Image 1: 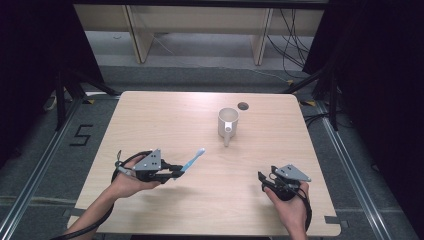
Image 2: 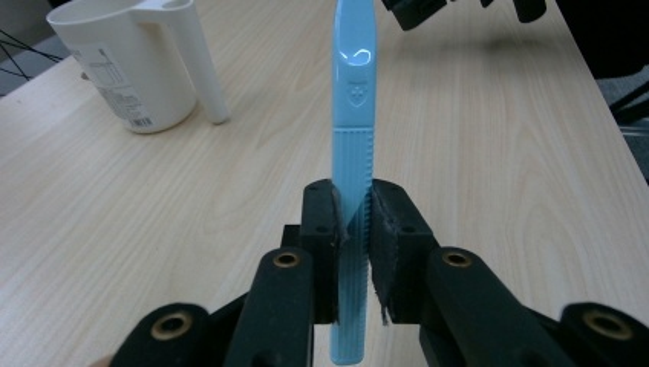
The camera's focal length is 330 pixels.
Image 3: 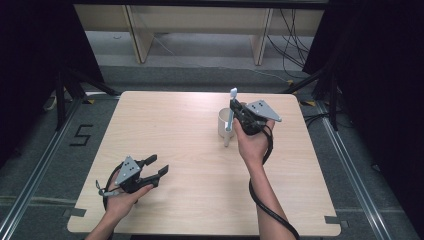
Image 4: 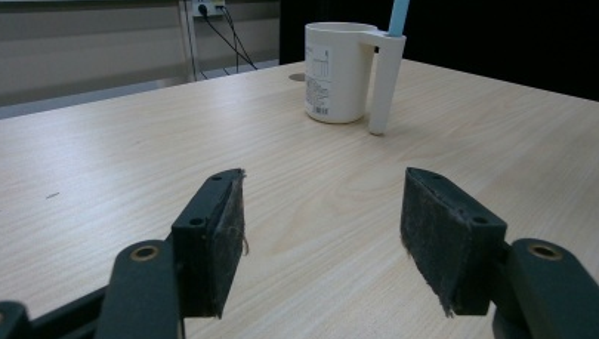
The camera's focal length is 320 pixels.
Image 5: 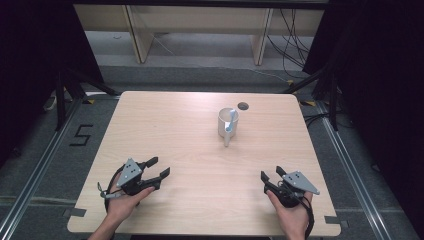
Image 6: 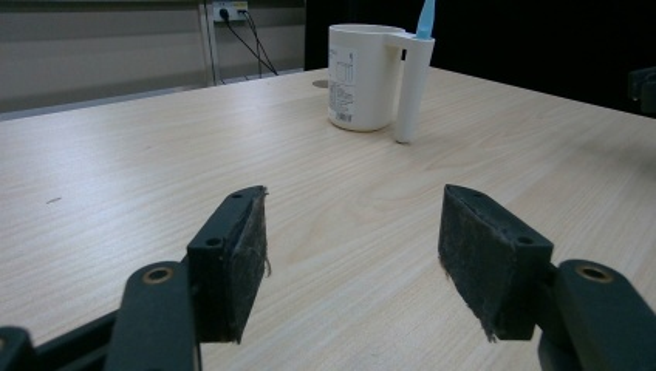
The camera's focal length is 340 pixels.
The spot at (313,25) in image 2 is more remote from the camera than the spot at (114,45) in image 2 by 191 mm.
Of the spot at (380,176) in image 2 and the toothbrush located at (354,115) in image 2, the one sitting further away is the spot at (380,176) in image 2.
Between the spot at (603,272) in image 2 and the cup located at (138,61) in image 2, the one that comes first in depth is the spot at (603,272) in image 2.
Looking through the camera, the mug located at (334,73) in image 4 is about 327 mm away.
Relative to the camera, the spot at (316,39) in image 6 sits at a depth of 1448 mm.
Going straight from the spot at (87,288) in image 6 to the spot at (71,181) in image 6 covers 122 mm.
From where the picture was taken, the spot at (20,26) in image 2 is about 1288 mm away.
